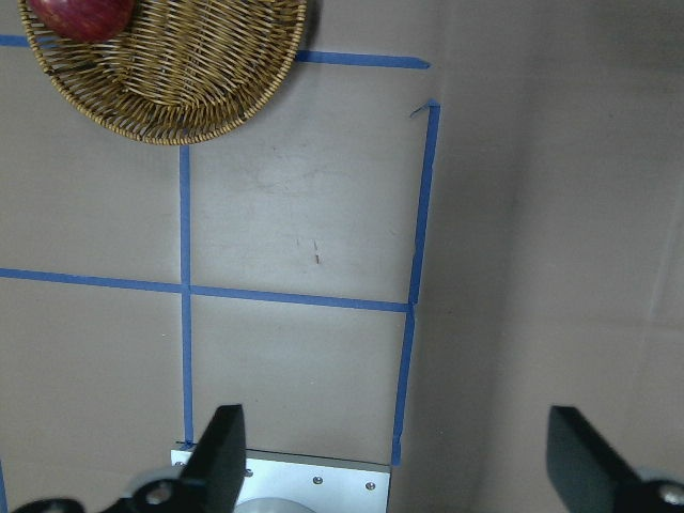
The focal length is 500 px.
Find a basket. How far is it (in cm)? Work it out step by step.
Pixel: (193, 66)
Endpoints: (46, 72), (286, 72)
Apparent size = 286 - 46 = 240 px
Physical size: about 20.4 cm
Distance = focal length * physical size / apparent size = 500 * 20.4 / 240 = 42.5 cm
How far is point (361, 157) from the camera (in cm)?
45.5
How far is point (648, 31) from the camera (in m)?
0.415
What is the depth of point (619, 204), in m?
0.450
